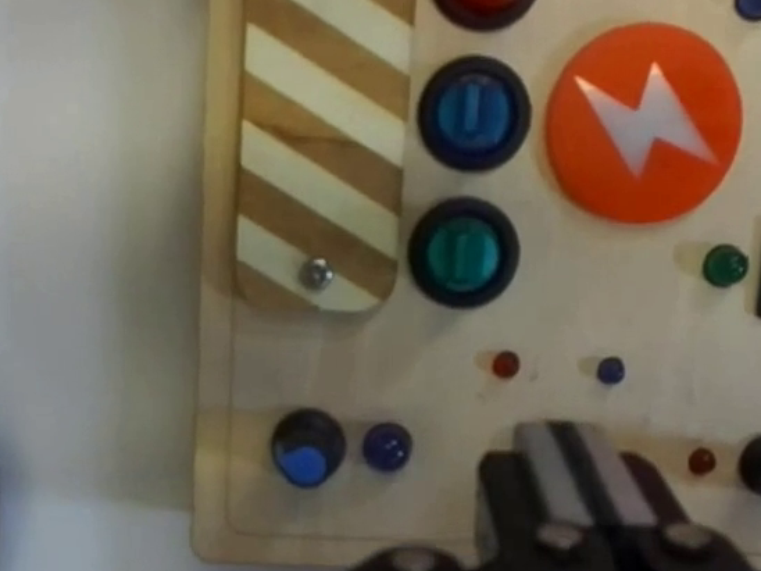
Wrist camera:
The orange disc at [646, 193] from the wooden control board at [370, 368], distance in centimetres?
6.7 cm

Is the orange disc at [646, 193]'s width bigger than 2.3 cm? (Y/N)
Y

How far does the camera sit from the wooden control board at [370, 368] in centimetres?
21.5 cm

